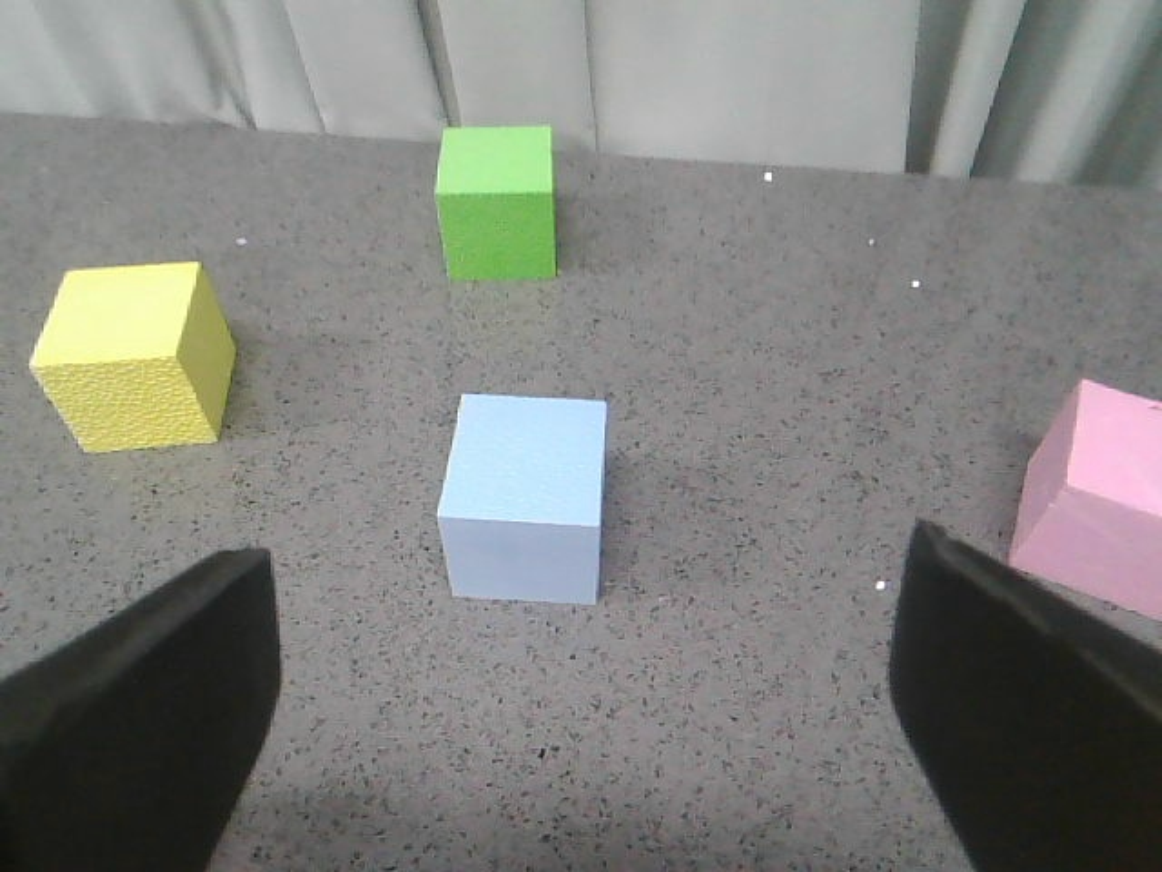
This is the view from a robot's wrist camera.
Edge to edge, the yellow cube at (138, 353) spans 0.09m.
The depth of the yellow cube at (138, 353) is 0.38m.
